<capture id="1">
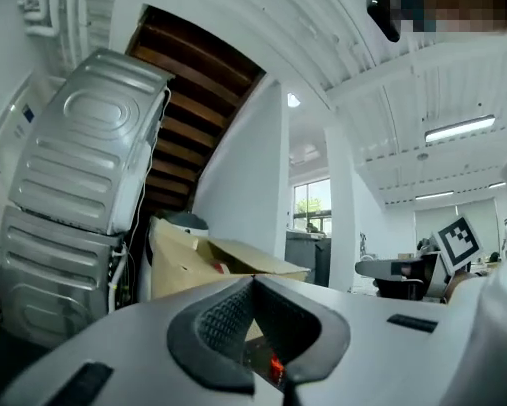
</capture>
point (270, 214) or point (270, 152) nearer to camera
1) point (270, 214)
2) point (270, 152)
1
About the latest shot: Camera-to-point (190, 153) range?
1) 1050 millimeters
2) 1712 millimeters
2
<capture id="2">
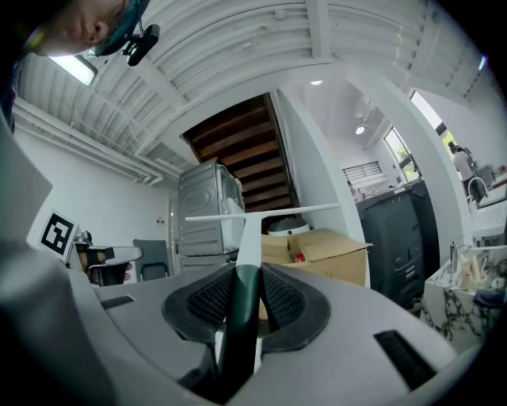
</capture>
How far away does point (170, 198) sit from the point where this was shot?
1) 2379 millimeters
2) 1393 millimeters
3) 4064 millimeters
1
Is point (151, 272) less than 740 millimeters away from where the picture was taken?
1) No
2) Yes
1
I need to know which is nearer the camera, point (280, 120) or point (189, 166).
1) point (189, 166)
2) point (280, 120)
2
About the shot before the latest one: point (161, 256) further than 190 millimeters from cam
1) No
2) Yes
2
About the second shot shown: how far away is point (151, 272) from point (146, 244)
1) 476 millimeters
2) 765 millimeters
1
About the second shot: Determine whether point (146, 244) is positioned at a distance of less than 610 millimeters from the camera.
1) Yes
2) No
2
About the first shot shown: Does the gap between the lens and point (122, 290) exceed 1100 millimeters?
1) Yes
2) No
2
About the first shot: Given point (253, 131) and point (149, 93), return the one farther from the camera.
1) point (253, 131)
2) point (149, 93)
1
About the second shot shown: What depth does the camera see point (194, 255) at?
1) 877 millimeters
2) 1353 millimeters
1
